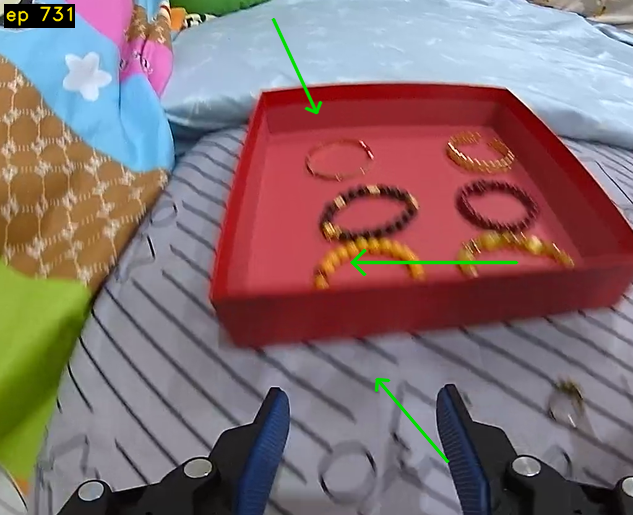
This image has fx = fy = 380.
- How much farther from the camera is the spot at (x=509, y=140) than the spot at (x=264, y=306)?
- 6 inches
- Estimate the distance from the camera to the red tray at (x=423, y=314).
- 7 inches
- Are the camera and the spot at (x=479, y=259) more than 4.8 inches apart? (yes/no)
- yes
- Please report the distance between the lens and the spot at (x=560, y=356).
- 7 inches
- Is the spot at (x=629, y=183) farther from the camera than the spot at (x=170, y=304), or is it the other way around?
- the spot at (x=629, y=183)
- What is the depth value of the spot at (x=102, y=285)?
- 10 inches
